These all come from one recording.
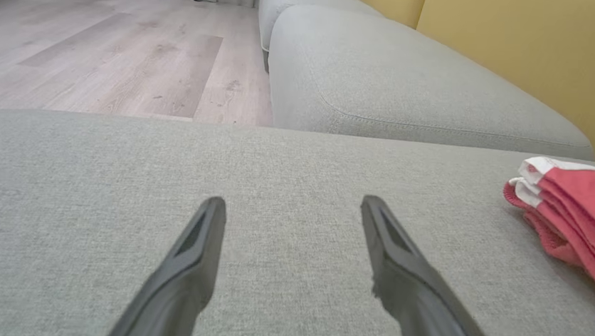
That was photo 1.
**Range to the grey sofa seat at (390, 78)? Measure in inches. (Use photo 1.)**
About 25.8 in.

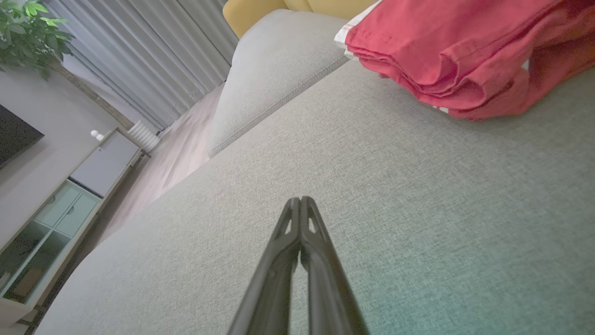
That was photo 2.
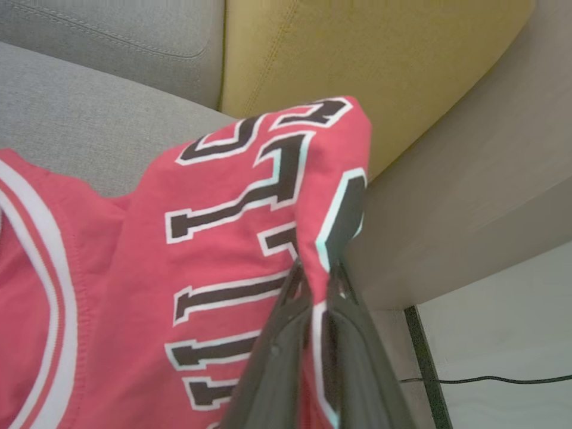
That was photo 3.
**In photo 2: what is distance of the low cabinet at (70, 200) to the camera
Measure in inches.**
About 72.4 in.

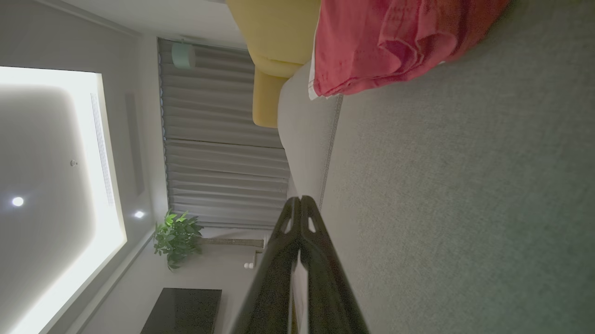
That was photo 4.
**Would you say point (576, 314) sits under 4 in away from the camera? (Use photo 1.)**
No

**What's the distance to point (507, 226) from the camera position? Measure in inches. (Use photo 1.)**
It's roughly 10.3 in from the lens.

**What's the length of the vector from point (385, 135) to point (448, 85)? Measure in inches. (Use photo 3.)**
Roughly 4.2 in.

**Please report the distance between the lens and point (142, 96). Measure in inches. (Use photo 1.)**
Depth: 49.2 in.

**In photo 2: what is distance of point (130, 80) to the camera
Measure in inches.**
Roughly 127.4 in from the viewpoint.

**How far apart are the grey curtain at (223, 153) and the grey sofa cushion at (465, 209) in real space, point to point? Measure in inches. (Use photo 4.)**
About 152.8 in apart.

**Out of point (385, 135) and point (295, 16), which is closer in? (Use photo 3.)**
Point (295, 16) is nearer the lens.

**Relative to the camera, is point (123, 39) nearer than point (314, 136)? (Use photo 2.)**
No

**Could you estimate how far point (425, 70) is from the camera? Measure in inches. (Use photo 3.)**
Around 14.5 in.

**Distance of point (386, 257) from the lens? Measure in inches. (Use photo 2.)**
I'd say 5.8 in.

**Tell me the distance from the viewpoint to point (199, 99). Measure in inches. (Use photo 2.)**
139.8 in, roughly.

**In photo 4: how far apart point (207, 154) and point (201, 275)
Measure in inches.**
About 72.1 in, straight-line.

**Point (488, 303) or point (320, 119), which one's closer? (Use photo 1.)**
Point (488, 303) is closer.

